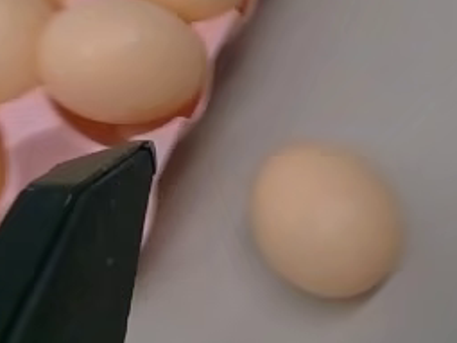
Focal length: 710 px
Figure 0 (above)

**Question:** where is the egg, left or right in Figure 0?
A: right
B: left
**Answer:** A

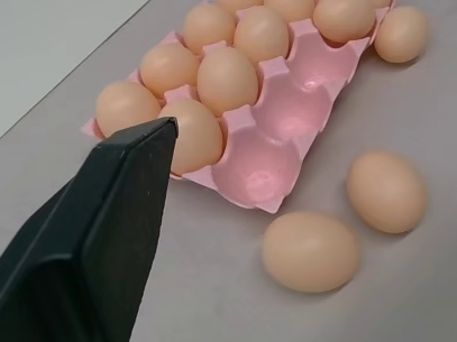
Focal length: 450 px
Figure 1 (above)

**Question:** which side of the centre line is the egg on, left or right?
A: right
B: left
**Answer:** A

